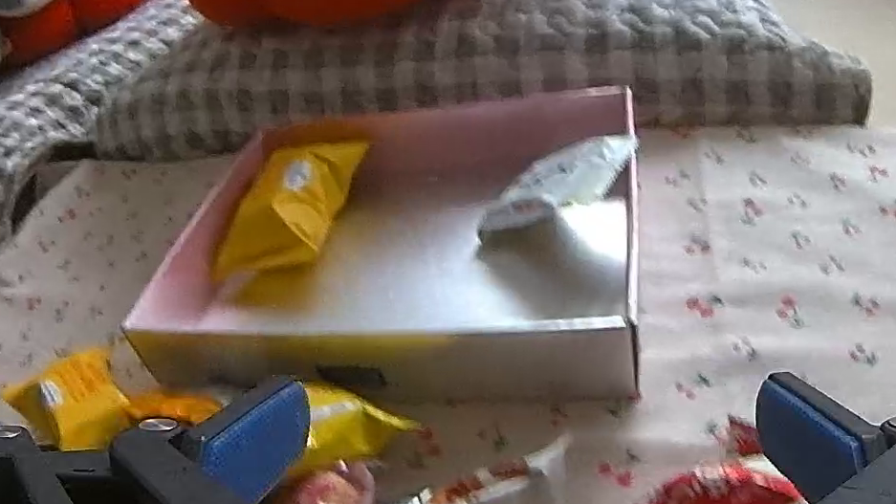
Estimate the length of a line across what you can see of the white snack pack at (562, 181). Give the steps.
Real span ≈ 8.7 cm
Edge pixels: (484, 213), (634, 152)
Span in the image = √((634 − 484)² + (213 − 152)²) = 162 px
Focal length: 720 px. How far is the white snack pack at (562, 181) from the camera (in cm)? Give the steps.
Depth = focal length × real span / span in the image = 720 × 8.7 / 162 = 38.7 cm
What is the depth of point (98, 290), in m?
0.430
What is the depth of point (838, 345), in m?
0.300
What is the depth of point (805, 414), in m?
0.109
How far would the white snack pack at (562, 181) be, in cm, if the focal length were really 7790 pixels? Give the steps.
Depth = focal length × real span / span in the image = 7790 × 8.7 / 162 = 418.4 cm
